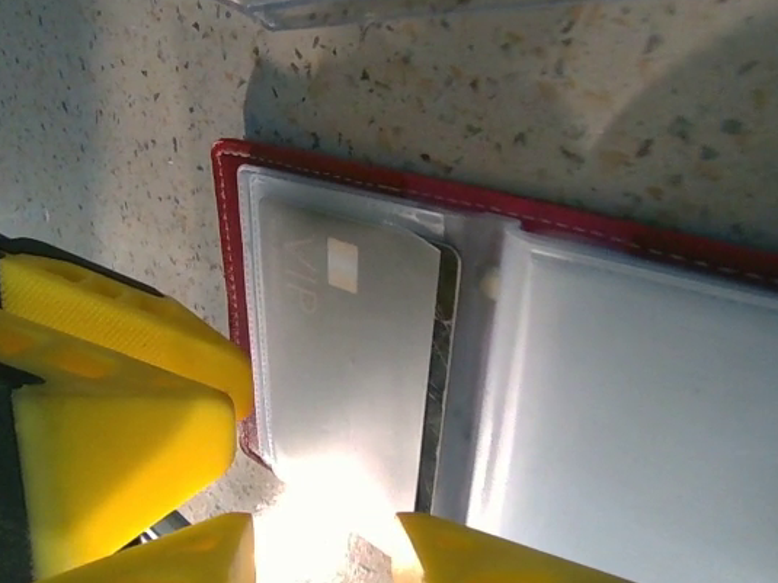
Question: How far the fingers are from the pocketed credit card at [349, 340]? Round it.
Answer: Around 5 centimeters.

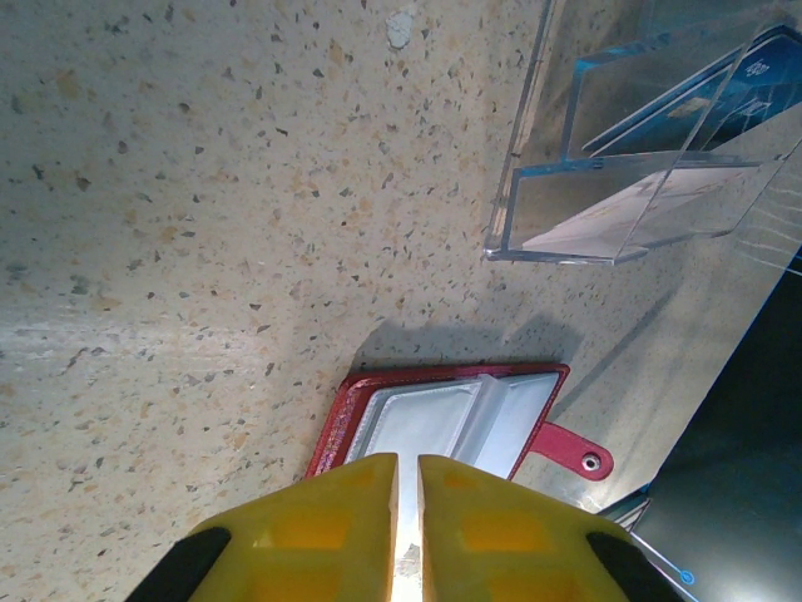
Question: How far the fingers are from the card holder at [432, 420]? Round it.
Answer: Around 10 centimeters.

